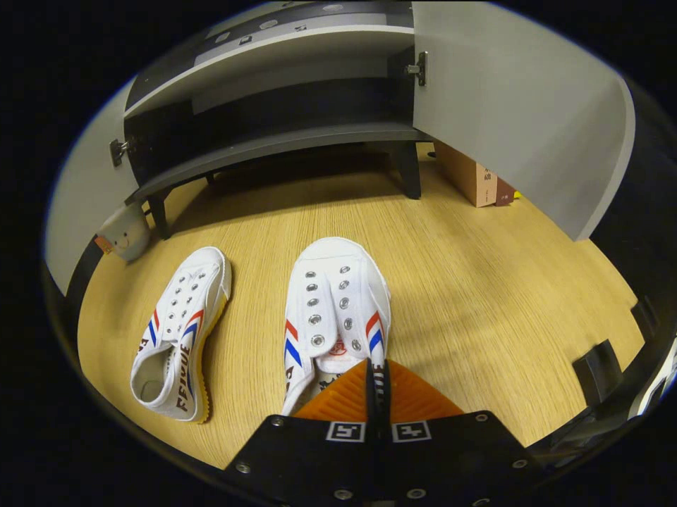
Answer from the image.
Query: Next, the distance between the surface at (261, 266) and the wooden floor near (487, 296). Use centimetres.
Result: 23.6 cm
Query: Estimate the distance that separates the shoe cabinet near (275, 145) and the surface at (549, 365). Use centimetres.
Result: 37.7 cm
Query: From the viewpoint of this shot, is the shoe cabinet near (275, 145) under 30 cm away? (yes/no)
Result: Yes
